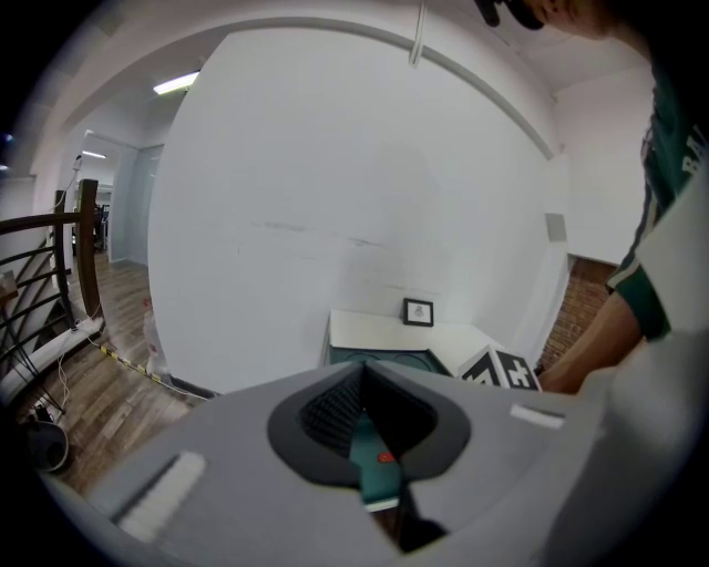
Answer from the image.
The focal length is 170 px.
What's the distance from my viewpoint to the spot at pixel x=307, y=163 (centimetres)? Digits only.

51.2

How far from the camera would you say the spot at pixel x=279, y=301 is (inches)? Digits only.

24.4

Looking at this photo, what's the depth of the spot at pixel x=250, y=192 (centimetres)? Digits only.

50.3

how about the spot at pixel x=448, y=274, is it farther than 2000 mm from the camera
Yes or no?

No.

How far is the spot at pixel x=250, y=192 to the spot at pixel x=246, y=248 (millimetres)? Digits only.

209

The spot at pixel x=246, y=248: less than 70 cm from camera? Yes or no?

Yes.

